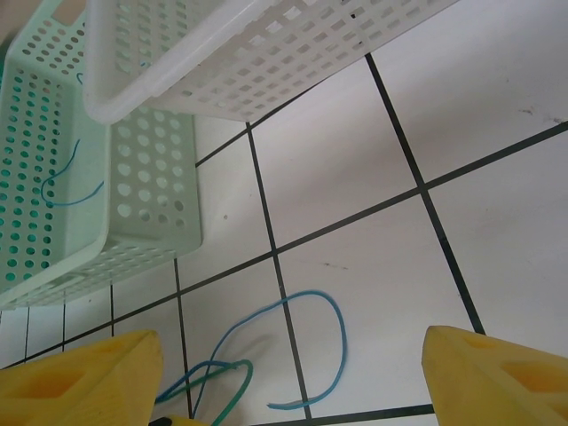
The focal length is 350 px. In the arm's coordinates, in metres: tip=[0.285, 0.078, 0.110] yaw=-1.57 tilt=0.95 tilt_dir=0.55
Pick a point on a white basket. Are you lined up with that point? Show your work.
White basket: pixel (232, 59)
Spot straight below the gripper: (413, 334)
Offset right in the picture ≈ -0.046 m
Offset up in the picture ≈ 0.131 m
Picture right, in the arm's axes = (cos(yaw), sin(yaw)) = (cos(-1.57), sin(-1.57)) = (0.001, -1.000)
Picture up, in the arm's axes = (-sin(yaw), cos(yaw)) = (1.000, 0.001)
Move = offset right · picture right + offset up · picture up = -0.046 · (0.001, -1.000) + 0.131 · (1.000, 0.001) = (0.131, 0.046) m
Goal = tip + move = (0.285, 0.078) + (0.131, 0.046) = (0.416, 0.124) m
Distance to move = √(0.131² + 0.046²) = 0.139 m
Lined up (within 0.02 m)? 0.139 ≥ 0.02, so no
